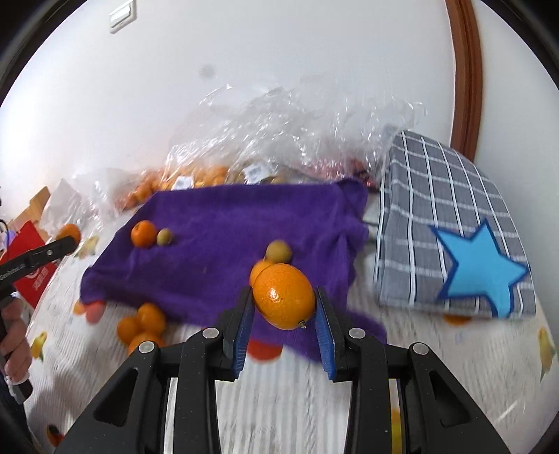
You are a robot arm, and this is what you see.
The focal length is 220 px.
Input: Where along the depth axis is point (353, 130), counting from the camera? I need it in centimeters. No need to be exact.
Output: 27 centimeters
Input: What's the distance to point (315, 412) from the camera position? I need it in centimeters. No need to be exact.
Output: 12 centimeters
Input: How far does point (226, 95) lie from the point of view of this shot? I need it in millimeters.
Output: 362 millimeters
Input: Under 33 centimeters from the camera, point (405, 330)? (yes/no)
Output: Yes
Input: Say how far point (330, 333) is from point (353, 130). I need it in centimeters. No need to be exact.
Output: 28 centimeters
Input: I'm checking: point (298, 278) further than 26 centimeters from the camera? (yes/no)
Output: No
